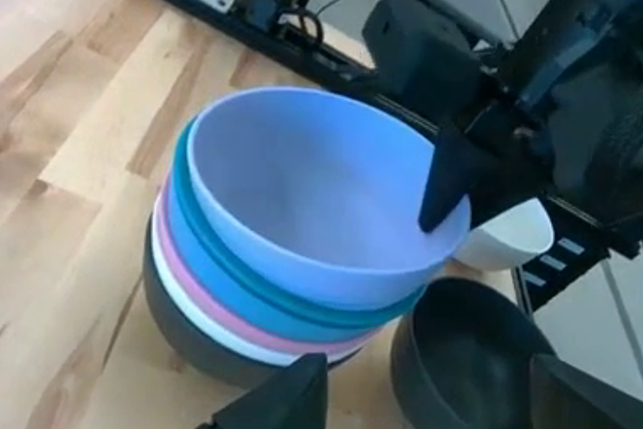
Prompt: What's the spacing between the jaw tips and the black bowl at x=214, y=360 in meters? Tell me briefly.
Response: Close to 0.202 metres.

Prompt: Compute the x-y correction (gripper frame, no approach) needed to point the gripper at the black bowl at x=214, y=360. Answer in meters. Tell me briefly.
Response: Move the gripper 0.097 metres left and 0.080 metres down.

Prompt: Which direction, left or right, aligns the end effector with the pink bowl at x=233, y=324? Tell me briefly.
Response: Hmm, left.

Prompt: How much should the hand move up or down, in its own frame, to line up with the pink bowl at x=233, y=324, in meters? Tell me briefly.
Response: Move 0.054 metres down.

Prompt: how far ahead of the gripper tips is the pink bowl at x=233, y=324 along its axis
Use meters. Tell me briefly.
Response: It's 0.144 metres.

